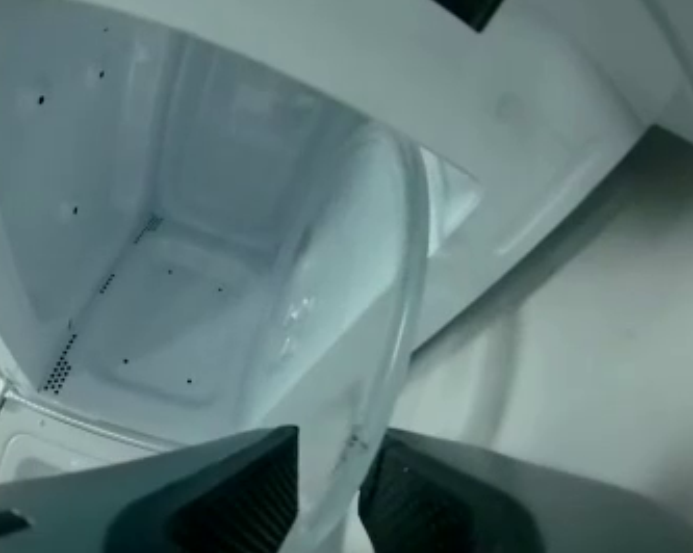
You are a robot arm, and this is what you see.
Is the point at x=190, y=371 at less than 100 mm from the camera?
no
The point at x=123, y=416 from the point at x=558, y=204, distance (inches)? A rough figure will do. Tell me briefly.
The real-world distance between the point at x=123, y=416 and the point at x=558, y=204 is approximately 13 in.
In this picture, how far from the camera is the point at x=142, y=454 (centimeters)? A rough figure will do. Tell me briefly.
The camera sees the point at x=142, y=454 at a depth of 21 cm.
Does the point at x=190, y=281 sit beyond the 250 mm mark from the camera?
yes
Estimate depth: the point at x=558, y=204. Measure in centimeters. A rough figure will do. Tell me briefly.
The z-distance from the camera to the point at x=558, y=204 is 8 cm.
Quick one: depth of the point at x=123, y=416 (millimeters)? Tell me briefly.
Relative to the camera, the point at x=123, y=416 sits at a depth of 221 mm.
